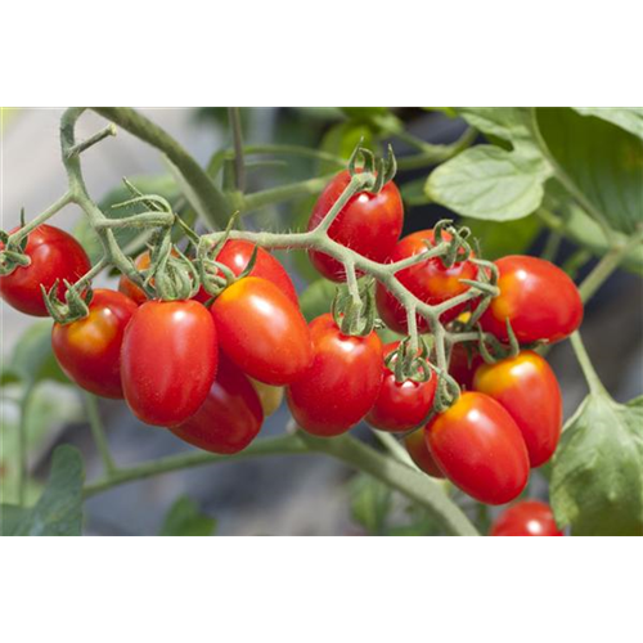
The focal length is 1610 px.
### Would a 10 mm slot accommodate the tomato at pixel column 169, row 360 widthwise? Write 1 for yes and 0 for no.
0

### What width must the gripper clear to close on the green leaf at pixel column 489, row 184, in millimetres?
28 mm

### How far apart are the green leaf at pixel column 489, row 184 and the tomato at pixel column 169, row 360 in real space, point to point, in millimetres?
182 mm

